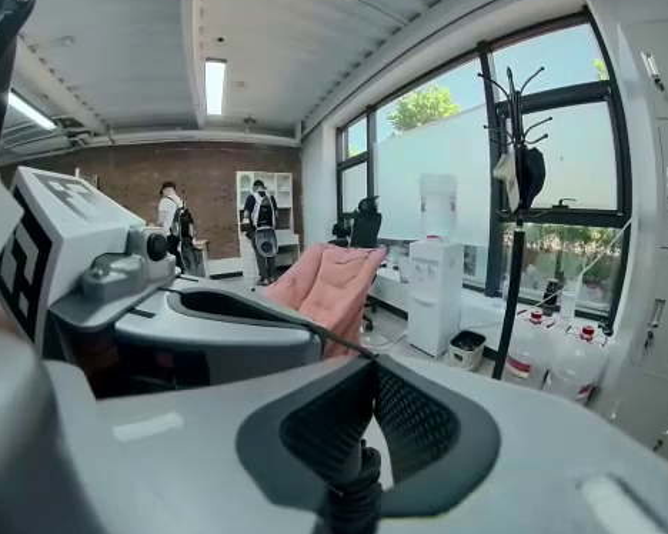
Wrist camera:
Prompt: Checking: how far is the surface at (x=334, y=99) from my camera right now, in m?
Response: Around 2.515m.

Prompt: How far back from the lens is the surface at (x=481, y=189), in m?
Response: Roughly 1.388m.

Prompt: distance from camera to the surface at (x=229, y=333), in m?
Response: Maybe 0.096m.

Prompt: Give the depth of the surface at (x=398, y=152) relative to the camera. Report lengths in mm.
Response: Close to 2146mm.

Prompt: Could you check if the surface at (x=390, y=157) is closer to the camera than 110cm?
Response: no

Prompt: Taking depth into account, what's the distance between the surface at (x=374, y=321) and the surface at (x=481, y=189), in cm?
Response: The distance is about 153.2cm.

